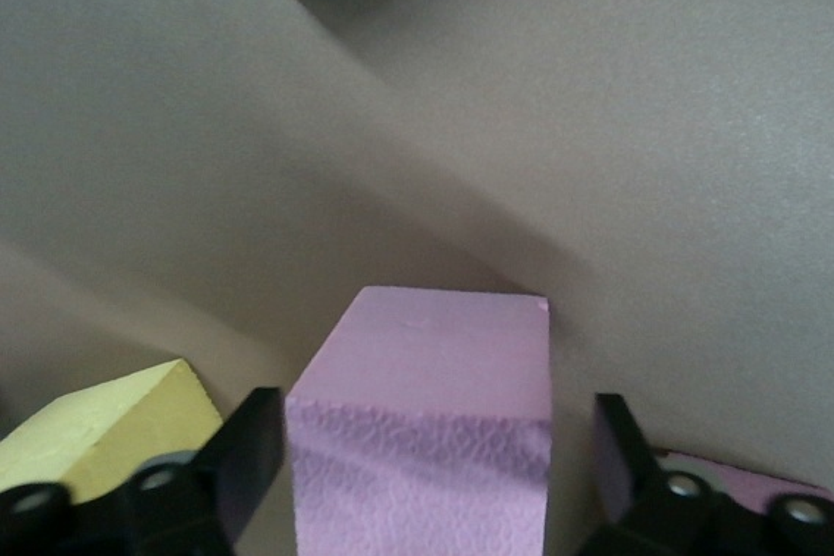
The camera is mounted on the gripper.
- in my own camera frame should I move up or down so I'm pointing straight at the purple block at (x=419, y=410)
- Up.
- how far the yellow block at (x=90, y=437) from gripper fingers
Roughly is fine.
- Looks like 4 in.
